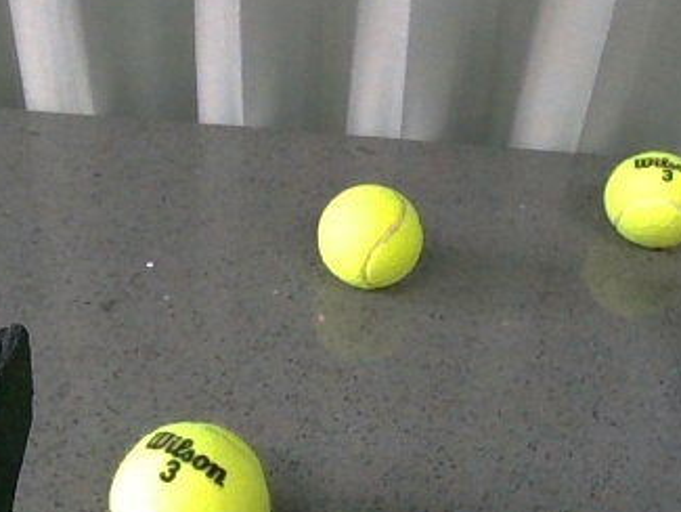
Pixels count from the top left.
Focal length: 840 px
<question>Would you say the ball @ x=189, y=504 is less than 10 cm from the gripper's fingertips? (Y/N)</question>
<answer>N</answer>
